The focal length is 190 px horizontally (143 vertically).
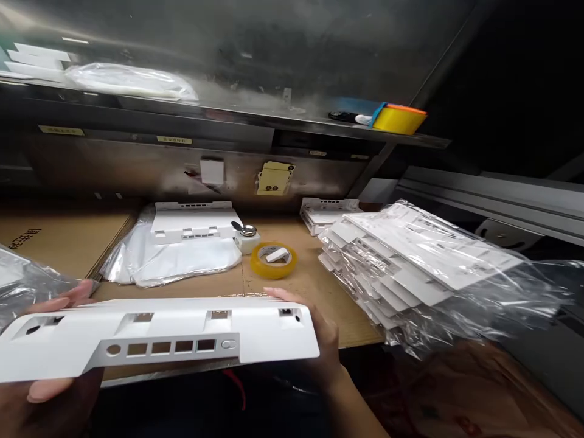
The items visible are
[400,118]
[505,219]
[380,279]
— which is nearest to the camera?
[380,279]

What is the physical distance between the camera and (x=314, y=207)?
0.687 metres

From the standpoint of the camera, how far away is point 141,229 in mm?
466

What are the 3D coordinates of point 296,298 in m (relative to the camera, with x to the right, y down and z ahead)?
(0.005, 0.123, 0.223)

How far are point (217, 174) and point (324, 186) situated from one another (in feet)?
1.197

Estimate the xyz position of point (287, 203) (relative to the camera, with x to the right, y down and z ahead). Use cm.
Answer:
(-1.8, -7.4, 70.5)

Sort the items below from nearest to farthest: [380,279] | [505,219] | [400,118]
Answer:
1. [380,279]
2. [400,118]
3. [505,219]

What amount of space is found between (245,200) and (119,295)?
454mm

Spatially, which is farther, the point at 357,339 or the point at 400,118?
the point at 400,118

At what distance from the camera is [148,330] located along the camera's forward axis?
134 mm

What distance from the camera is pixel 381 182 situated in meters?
0.881

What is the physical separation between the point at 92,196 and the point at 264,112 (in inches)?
22.72

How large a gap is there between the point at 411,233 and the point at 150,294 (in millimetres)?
549

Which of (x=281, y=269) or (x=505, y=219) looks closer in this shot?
(x=281, y=269)

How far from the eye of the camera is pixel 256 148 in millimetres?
579

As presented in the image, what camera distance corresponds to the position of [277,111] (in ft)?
1.497

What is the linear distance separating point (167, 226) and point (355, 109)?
2.005 ft

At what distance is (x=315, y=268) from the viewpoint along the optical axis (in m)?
0.509

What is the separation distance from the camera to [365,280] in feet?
1.282

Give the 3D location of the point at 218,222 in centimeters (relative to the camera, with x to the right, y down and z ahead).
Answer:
(-20.9, 1.3, 51.6)

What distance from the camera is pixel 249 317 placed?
6.38 inches

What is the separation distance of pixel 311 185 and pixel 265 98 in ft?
1.122
